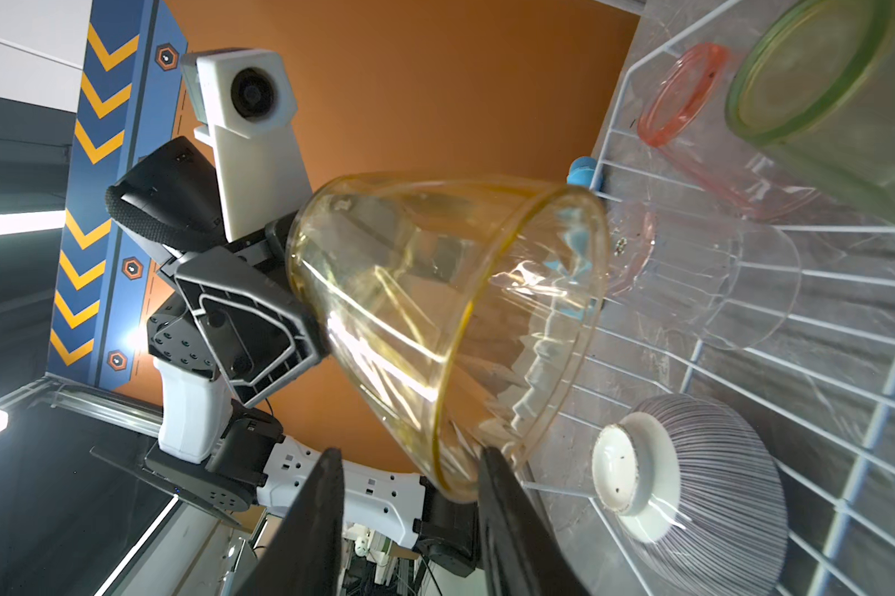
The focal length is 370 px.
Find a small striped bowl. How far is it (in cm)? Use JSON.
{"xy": [682, 465], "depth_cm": 21.1}
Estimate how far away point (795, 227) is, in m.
0.247
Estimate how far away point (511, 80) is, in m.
0.674
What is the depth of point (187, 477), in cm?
40.9
